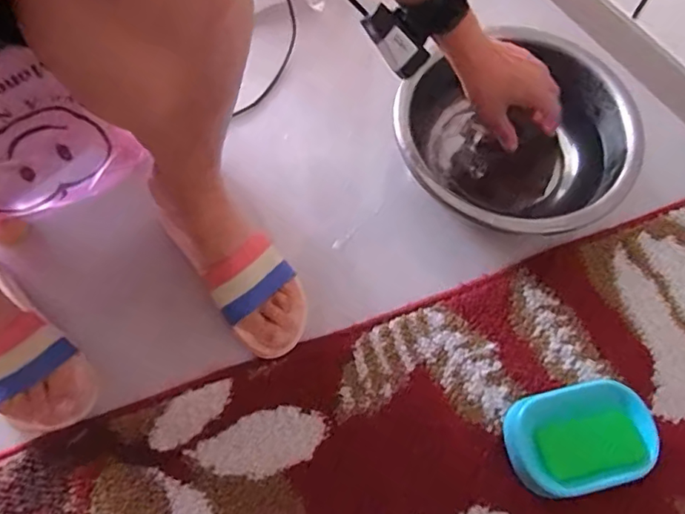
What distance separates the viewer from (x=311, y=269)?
683mm

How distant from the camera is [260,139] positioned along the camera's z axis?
72.9 cm

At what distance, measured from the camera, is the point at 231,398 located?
1.846 ft

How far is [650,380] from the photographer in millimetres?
571

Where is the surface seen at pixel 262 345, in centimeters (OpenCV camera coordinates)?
(-8.9, 9.9, 57.6)

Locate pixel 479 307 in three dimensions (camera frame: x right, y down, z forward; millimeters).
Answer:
(162, 60, 601)

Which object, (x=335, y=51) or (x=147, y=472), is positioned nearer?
(x=147, y=472)

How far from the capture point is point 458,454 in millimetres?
543

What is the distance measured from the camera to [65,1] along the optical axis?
0.198 meters

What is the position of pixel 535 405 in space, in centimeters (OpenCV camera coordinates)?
(20.4, 15.7, 53.5)

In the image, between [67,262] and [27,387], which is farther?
[67,262]

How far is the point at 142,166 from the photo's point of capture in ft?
2.183

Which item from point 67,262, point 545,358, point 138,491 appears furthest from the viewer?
point 67,262

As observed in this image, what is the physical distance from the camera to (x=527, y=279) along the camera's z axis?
61.5 centimetres

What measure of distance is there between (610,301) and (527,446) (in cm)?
21.5

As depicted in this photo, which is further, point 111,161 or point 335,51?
point 335,51

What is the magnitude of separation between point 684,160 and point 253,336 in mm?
647

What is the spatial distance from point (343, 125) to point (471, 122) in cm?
18.7

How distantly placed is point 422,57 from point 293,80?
292 millimetres

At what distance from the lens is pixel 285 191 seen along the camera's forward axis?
2.359ft

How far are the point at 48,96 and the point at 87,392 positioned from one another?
31.0 centimetres

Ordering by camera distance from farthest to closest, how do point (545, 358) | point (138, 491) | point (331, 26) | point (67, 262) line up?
1. point (331, 26)
2. point (67, 262)
3. point (545, 358)
4. point (138, 491)

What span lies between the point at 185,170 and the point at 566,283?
0.454 metres
